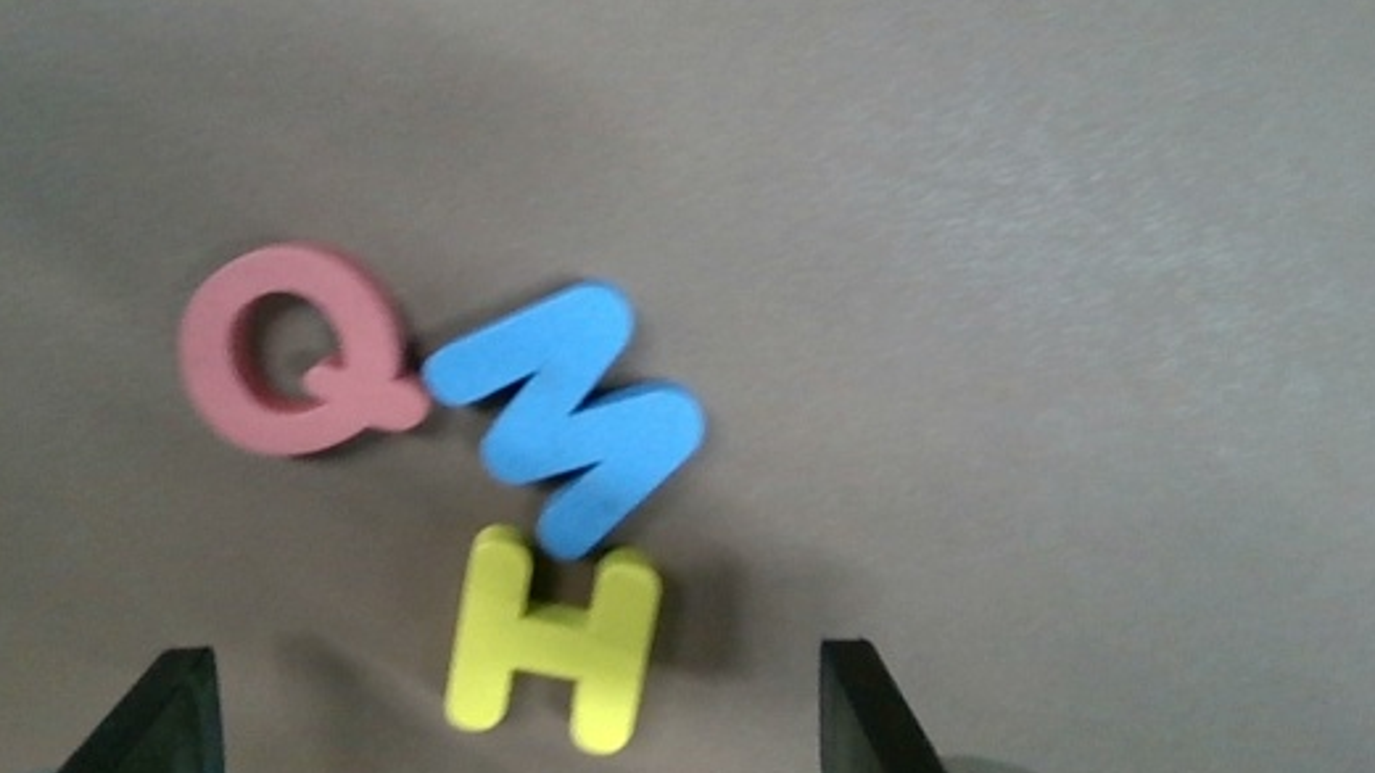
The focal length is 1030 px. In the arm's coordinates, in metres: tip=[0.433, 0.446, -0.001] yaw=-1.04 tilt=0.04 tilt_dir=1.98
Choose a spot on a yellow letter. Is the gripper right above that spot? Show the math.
Yellow letter: at (597, 645)
Where the gripper would land: (521, 658)
Error right in the picture ~ 0.012 m
Error up in the picture ~ 0.005 m
Picture right, in the arm's axes = (cos(yaw), sin(yaw)) = (cos(-1.04), sin(-1.04)) = (0.506, -0.862)
Picture up, in the arm's axes = (-sin(yaw), cos(yaw)) = (0.862, 0.506)
Move = error right * picture right + error up * picture up = 0.012 * (0.506, -0.862) + 0.005 * (0.862, 0.506) = (0.010, -0.008) m
New position = tip + move = (0.433, 0.446) + (0.010, -0.008) = (0.443, 0.438) m
Distance to move = sqrt(0.010**2 + (-0.008)**2) = 0.013 m
Lined up (within 0.02 m)? 0.013 < 0.02, so yes
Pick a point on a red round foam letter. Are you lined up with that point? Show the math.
Red round foam letter: at (362, 389)
Where the gripper would land: (521, 658)
Error right in the picture ~ -0.022 m
Error up in the picture ~ 0.045 m
Picture right, in the arm's axes = (cos(yaw), sin(yaw)) = (cos(-1.04), sin(-1.04)) = (0.506, -0.862)
Picture up, in the arm's axes = (-sin(yaw), cos(yaw)) = (0.862, 0.506)
Move = error right * picture right + error up * picture up = -0.022 * (0.506, -0.862) + 0.045 * (0.862, 0.506) = (0.028, 0.042) m
New position = tip + move = (0.433, 0.446) + (0.028, 0.042) = (0.461, 0.488) m
Distance to move = sqrt(0.028**2 + 0.042**2) = 0.050 m
Lined up (within 0.02 m)? 0.050 >= 0.02, so no
